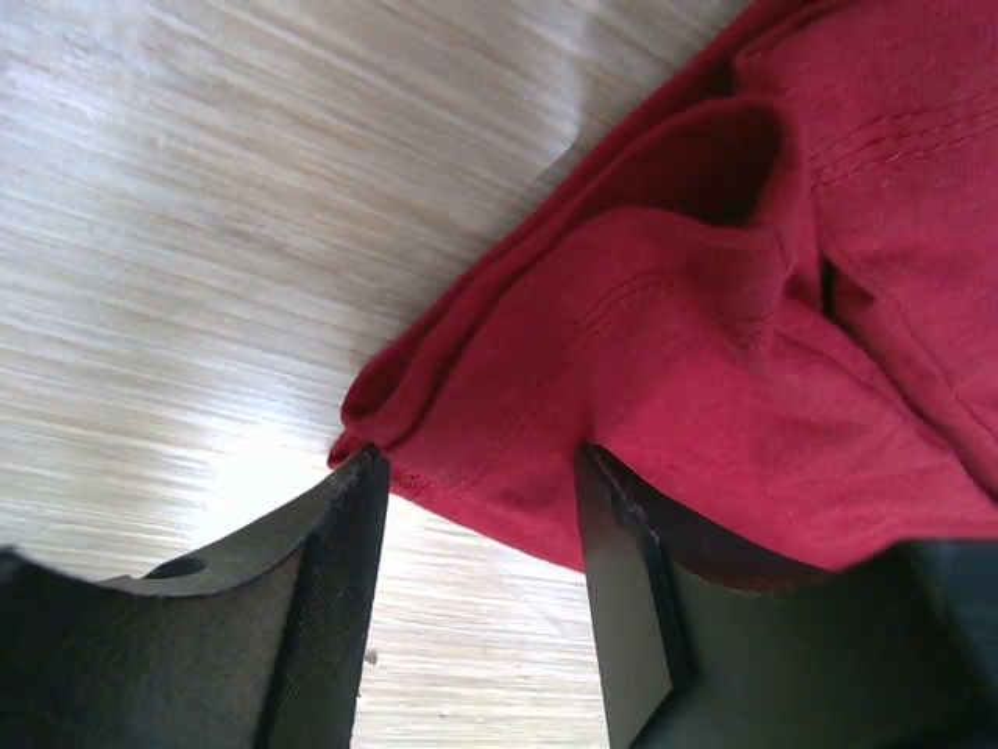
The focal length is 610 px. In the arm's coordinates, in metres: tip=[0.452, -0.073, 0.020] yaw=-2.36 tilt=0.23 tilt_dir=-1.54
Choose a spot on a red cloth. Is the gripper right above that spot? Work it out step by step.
Red cloth: at (750, 300)
Spot straight below the gripper: (486, 452)
Error right in the image ≈ 0.041 m
Error up in the image ≈ 0.055 m
Image right, in the arm's axes = (cos(yaw), sin(yaw)) = (cos(-2.36), sin(-2.36)) = (-0.710, -0.704)
Image up, in the arm's axes = (-sin(yaw), cos(yaw)) = (0.704, -0.710)
Move = error right × image right + error up × image up = 0.041 × (-0.710, -0.704) + 0.055 × (0.704, -0.710) = (0.010, -0.068) m
New position = tip + move = (0.452, -0.073) + (0.010, -0.068) = (0.462, -0.141) m
Length of the move = √(0.010² + (-0.068)²) = 0.069 m
Lined up (within 0.02 m)? 0.069 ≥ 0.02, so no
